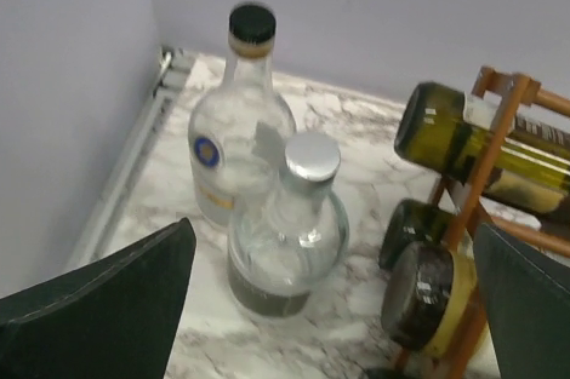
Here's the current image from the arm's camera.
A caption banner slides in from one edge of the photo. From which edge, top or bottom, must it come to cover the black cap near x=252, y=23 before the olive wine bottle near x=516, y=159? top
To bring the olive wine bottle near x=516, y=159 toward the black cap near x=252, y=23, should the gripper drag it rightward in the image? no
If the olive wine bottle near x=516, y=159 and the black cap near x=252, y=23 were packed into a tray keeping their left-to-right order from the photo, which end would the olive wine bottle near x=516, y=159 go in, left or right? right
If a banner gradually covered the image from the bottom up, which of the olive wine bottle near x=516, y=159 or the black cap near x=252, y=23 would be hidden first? the olive wine bottle
